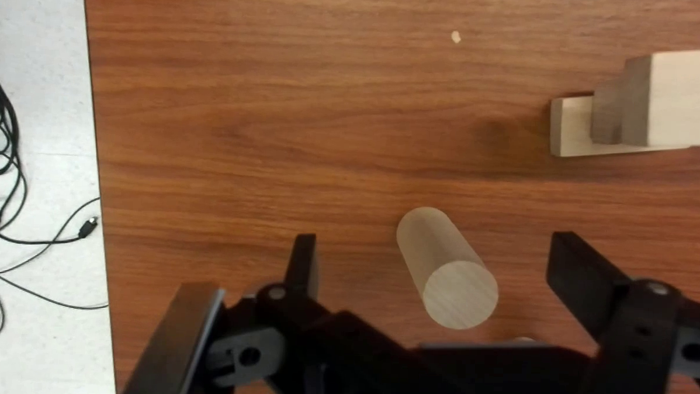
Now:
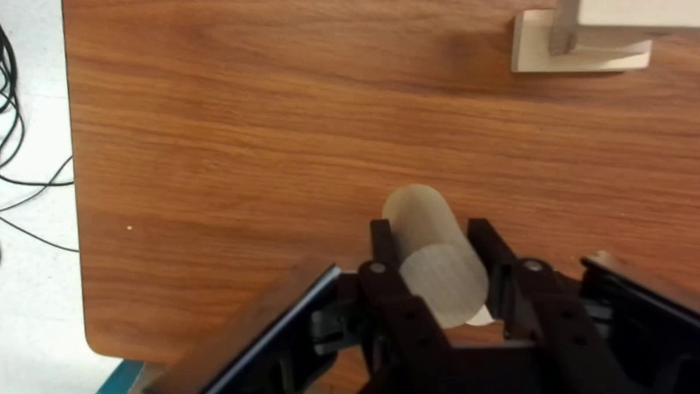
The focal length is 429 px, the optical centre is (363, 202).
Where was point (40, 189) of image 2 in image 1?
[44, 247]
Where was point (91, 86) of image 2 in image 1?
[124, 190]
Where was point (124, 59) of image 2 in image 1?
[158, 162]
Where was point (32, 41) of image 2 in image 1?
[33, 102]
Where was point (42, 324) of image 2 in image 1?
[49, 385]
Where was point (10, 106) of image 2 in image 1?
[12, 166]
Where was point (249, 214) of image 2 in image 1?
hidden
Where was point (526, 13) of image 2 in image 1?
[565, 101]
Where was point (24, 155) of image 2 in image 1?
[27, 214]
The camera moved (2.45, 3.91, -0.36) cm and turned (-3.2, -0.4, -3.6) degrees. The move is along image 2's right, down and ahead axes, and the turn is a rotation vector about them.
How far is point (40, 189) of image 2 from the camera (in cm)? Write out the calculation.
In image 1: (44, 247)
Lens distortion: small
Corrected for the turn = (44, 247) rotated by (3.2, 0.4, 3.6) degrees = (48, 203)
Disparity in y = 203 − 189 = 14 px
Pixels from centre = 203 − 202 = 1 px
Depth = (focal length × move down − pixels from centre × move ahead) / disparity = (429 × 3.91 − 1 × (-0.36)) / 14 = (1677.39 − (-0.36)) / 14 = 1677.75 / 14 = 119.8 cm
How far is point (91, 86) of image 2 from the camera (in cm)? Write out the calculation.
In image 1: (124, 190)
Lens distortion: small
Corrected for the turn = (124, 190) rotated by (3.2, 0.4, 3.6) degrees = (129, 151)
Disparity in y = 151 − 86 = 65 px
Pixels from centre = 151 − 202 = -51 px
Depth = (focal length × move down − pixels from centre × move ahead) / disparity = (429 × 3.91 − (-51) × (-0.36)) / 65 = (1677.39 − 18.36) / 65 = 1659.03 / 65 = 25.5 cm
